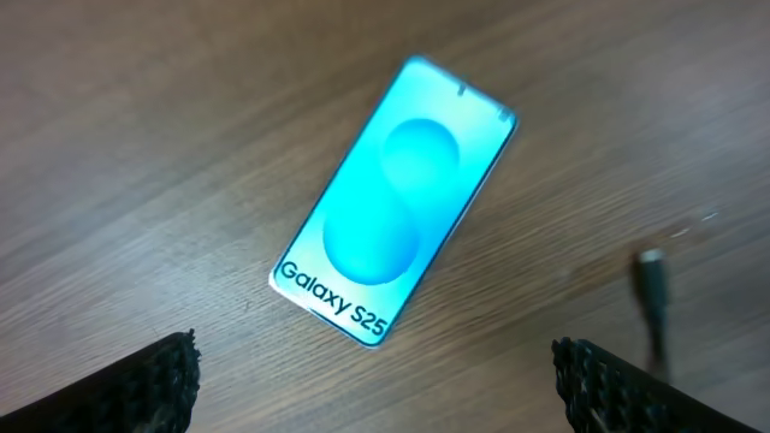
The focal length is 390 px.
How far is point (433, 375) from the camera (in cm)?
21.2
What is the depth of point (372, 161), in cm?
20.6
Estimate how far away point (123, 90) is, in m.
0.217
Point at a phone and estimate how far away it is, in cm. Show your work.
Pixel: (404, 184)
Edge pixels: (320, 317), (467, 86)
Apparent size = √((467 − 320)² + (317 − 86)²) = 274 px
Actual size ≈ 14.5 cm
Depth = focal length × actual size / apparent size = 390 × 14.5 / 274 = 20.6 cm
